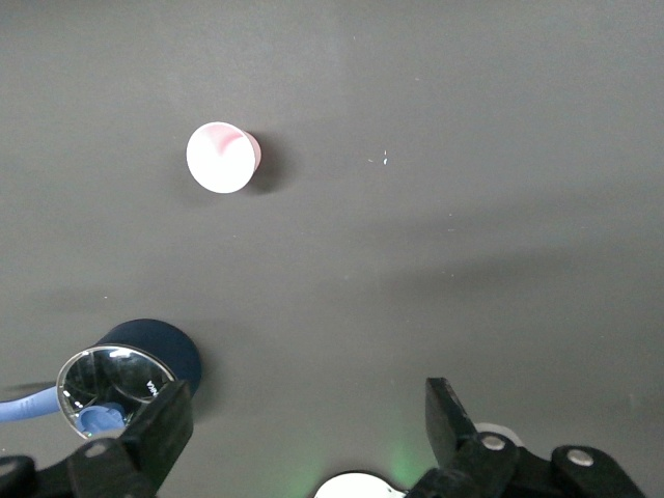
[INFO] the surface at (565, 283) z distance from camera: 561 millimetres
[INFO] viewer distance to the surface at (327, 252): 559 millimetres
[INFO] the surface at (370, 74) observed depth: 486 millimetres
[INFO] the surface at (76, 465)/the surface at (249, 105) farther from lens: the surface at (249, 105)
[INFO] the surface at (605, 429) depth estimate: 634 millimetres
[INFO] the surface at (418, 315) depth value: 584 millimetres
